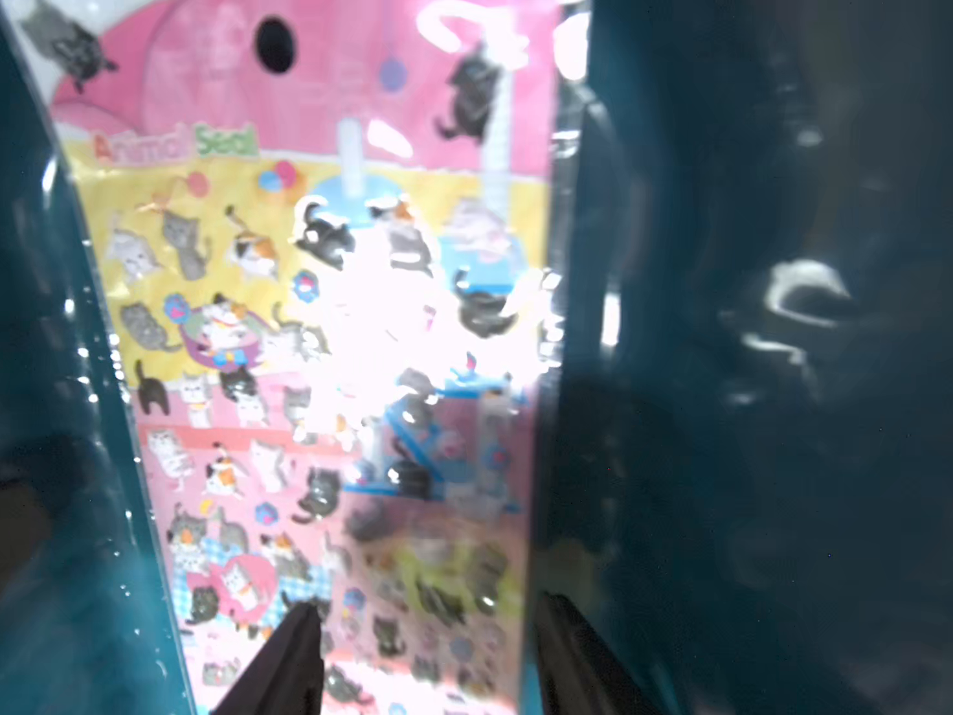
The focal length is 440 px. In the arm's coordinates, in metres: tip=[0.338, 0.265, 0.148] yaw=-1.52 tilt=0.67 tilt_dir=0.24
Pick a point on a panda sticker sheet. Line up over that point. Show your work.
Panda sticker sheet: at (309, 152)
Spot straight below the gripper: (445, 601)
Gap right in the image ≈ -0.021 m
Gap up in the image ≈ 0.087 m
Image right, in the arm's axes = (cos(yaw), sin(yaw)) = (cos(-1.52), sin(-1.52)) = (0.051, -0.999)
Image up, in the arm's axes = (-sin(yaw), cos(yaw)) = (0.999, 0.051)
Move = gap right · image right + gap up · image up = -0.021 · (0.051, -0.999) + 0.087 · (0.999, 0.051) = (0.086, 0.025) m
Goal = tip + move = (0.338, 0.265) + (0.086, 0.025) = (0.424, 0.290) m
Distance to move = √(0.086² + 0.025²) = 0.090 m
Lined up to begin with (within 0.02 m)? 0.090 ≥ 0.02, so no
